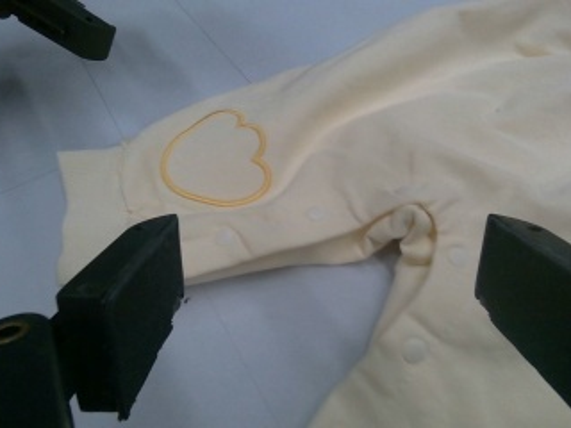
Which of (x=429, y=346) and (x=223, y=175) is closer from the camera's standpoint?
(x=429, y=346)

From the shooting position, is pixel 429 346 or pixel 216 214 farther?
pixel 216 214

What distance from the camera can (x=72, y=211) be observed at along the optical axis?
0.653ft

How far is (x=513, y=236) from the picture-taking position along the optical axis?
82 millimetres

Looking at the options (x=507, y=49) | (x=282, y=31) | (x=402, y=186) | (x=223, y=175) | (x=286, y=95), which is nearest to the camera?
(x=402, y=186)

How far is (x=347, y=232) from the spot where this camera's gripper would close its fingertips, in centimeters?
6.9

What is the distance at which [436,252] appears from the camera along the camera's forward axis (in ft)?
0.540

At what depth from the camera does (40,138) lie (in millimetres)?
254

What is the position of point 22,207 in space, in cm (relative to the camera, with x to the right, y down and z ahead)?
(-15.0, -0.4, 22.3)

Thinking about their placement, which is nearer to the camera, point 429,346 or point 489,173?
point 429,346

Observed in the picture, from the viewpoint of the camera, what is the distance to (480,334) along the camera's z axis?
14.9cm

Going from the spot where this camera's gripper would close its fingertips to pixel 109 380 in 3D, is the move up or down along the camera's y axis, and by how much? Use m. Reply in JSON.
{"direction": "down", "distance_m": 0.023}

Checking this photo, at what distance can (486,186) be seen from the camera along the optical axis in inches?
7.05

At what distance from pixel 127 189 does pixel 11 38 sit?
23.3 cm

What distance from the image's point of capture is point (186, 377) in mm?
166

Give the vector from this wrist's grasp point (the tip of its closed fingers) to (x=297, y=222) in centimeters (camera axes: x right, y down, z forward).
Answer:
(-0.6, -0.3, 6.7)

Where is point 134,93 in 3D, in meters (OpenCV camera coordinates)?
(-0.105, -0.085, 0.273)

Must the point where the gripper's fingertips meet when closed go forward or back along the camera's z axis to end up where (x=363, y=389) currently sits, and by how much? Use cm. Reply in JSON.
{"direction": "forward", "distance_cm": 3.1}

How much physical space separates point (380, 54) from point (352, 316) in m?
0.157

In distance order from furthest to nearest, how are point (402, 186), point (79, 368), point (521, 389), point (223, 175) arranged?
point (223, 175) > point (402, 186) > point (521, 389) > point (79, 368)

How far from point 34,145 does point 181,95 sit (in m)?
0.098

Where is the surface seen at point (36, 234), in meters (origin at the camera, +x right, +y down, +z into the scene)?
(-0.135, 0.011, 0.212)

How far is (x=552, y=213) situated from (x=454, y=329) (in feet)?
0.236

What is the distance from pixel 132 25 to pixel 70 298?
323 mm

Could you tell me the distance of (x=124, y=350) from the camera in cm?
6.9

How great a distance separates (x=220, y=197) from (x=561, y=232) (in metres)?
0.159

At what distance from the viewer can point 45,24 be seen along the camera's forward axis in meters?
0.177
